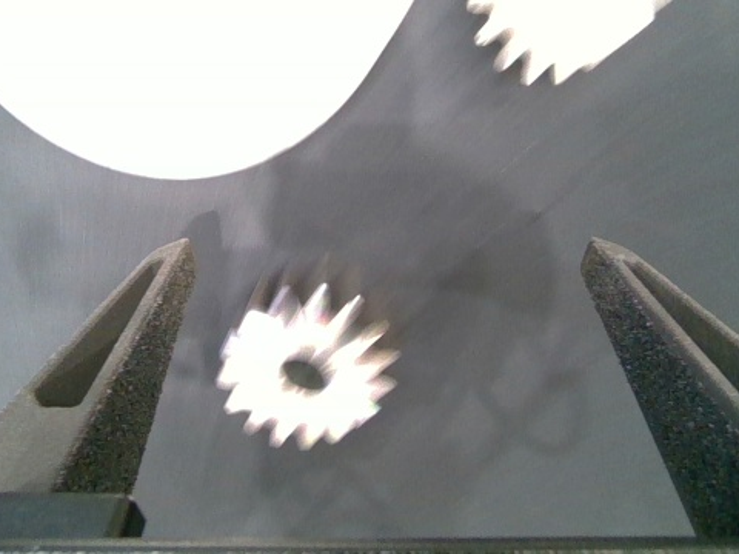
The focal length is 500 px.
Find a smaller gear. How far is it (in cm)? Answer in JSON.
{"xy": [302, 367], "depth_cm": 14.8}
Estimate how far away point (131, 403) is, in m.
0.09
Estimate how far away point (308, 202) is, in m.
0.16
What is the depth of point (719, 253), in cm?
16.2
